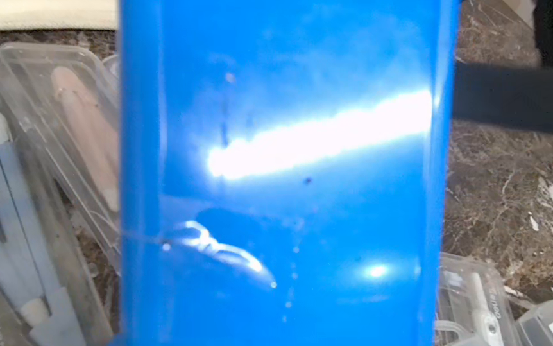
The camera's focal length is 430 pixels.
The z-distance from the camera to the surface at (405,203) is seven centimetres.
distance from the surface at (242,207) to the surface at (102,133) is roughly fifteen centimetres
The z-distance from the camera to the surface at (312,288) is six centimetres.
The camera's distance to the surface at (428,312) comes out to seven centimetres.
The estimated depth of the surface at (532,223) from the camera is twenty-nine centimetres.
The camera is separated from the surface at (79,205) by sixteen centimetres.
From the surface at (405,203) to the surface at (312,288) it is two centimetres.
